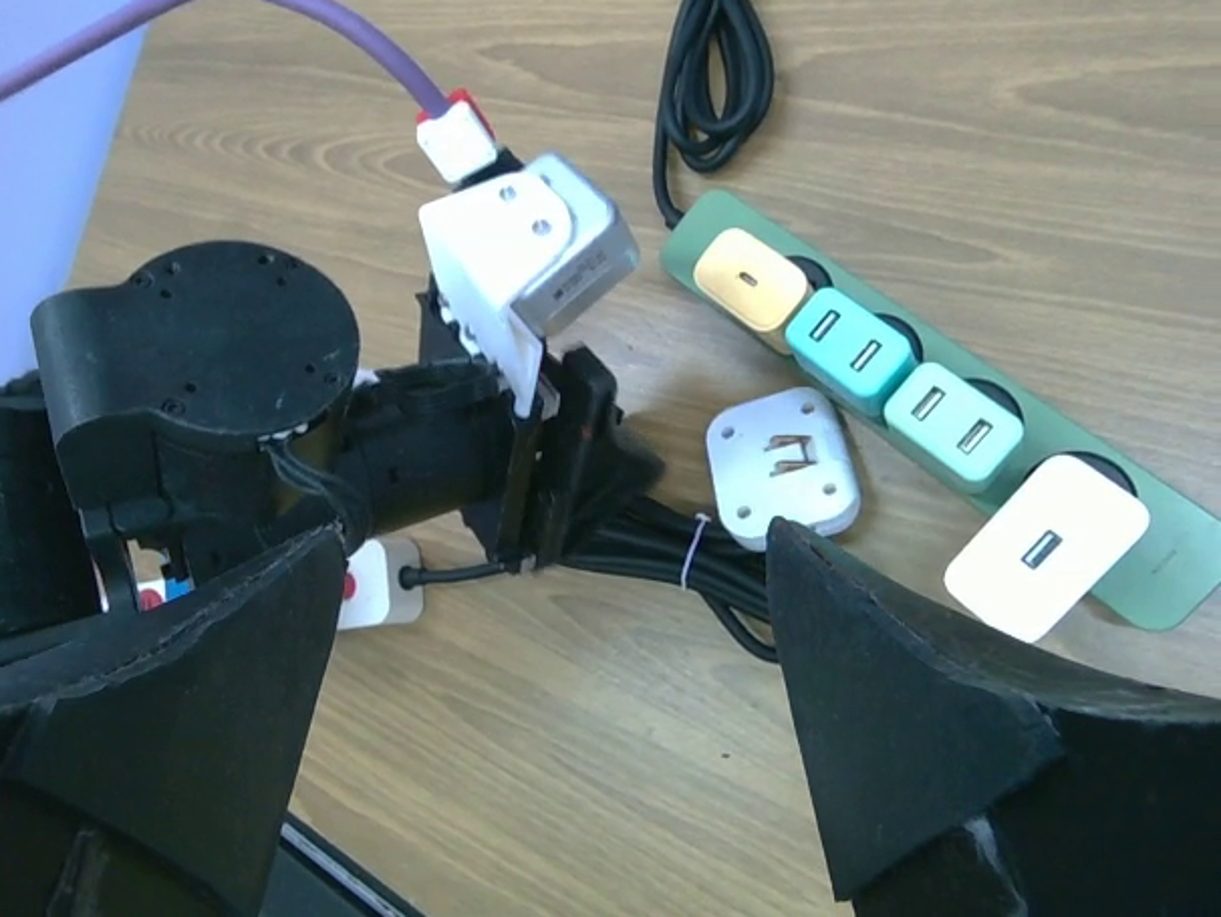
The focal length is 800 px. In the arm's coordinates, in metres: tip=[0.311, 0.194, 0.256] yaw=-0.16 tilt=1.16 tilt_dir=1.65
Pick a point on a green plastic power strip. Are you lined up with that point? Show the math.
Green plastic power strip: at (1169, 573)
Going straight down, the gripper lands at: (818, 585)
Error right in the image ~ 0.123 m
Error up in the image ~ -0.001 m
Image right, in the arm's axes = (cos(yaw), sin(yaw)) = (cos(-0.16), sin(-0.16)) = (0.987, -0.159)
Image up, in the arm's axes = (-sin(yaw), cos(yaw)) = (0.159, 0.987)
Move = error right * image right + error up * image up = 0.123 * (0.987, -0.159) + (-0.001) * (0.159, 0.987) = (0.121, -0.021) m
New position = tip + move = (0.311, 0.194) + (0.121, -0.021) = (0.432, 0.173) m
Distance to move = sqrt(0.121**2 + (-0.021)**2) = 0.123 m
Lined up (within 0.02 m)? 0.123 >= 0.02, so no
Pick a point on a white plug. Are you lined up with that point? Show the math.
White plug: at (774, 448)
Going straight down, the gripper lands at: (818, 585)
Error right in the image ~ -0.008 m
Error up in the image ~ 0.056 m
Image right, in the arm's axes = (cos(yaw), sin(yaw)) = (cos(-0.16), sin(-0.16)) = (0.987, -0.159)
Image up, in the arm's axes = (-sin(yaw), cos(yaw)) = (0.159, 0.987)
Move = error right * image right + error up * image up = -0.008 * (0.987, -0.159) + 0.056 * (0.159, 0.987) = (0.001, 0.057) m
New position = tip + move = (0.311, 0.194) + (0.001, 0.057) = (0.312, 0.251) m
Distance to move = sqrt(0.001**2 + 0.057**2) = 0.057 m
Lined up (within 0.02 m)? 0.057 >= 0.02, so no
